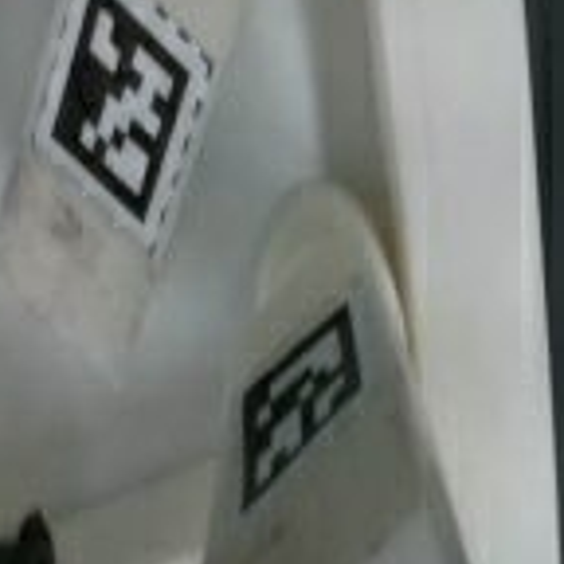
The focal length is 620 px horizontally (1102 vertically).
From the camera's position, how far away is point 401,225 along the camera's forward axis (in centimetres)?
13.2

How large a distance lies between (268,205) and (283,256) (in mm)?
20

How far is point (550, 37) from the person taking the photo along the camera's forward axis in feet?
0.495

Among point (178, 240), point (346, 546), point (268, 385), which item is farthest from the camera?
point (178, 240)

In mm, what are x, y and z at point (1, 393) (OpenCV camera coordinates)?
(-74, 17, 165)

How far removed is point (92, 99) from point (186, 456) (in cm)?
6.8

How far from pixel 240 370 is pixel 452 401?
50 mm

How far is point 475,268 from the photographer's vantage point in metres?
0.132

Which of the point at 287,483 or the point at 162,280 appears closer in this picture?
the point at 287,483

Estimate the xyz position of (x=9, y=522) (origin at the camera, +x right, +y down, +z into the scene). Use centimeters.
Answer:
(-7.5, 3.7, 17.2)

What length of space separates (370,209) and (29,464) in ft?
0.326

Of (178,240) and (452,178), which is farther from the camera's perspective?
(178,240)

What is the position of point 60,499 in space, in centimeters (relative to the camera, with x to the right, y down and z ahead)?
(-6.1, 3.4, 17.1)

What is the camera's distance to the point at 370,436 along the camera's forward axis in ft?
0.269

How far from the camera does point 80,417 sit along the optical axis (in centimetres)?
16.6

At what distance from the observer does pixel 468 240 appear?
0.429ft

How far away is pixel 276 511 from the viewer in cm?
8.5

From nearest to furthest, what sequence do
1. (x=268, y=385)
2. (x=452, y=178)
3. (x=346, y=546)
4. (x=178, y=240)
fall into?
(x=346, y=546) → (x=268, y=385) → (x=452, y=178) → (x=178, y=240)

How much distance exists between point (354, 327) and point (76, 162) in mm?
60

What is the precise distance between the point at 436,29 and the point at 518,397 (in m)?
0.050

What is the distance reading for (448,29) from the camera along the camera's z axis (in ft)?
0.402

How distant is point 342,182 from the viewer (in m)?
0.155

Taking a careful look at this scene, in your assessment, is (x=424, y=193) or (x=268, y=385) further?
(x=424, y=193)
